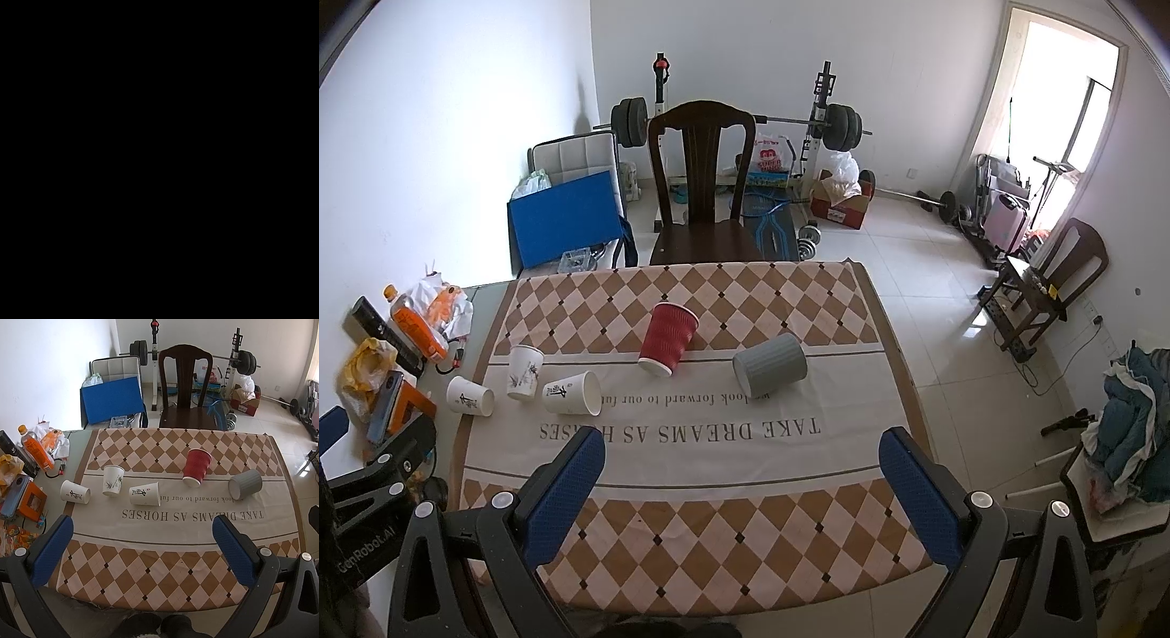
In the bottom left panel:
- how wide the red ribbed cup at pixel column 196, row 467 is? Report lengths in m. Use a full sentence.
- Side to side, the width of the red ribbed cup at pixel column 196, row 467 is about 0.078 m.
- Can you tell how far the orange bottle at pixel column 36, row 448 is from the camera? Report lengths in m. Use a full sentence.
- The depth of the orange bottle at pixel column 36, row 448 is 0.538 m.
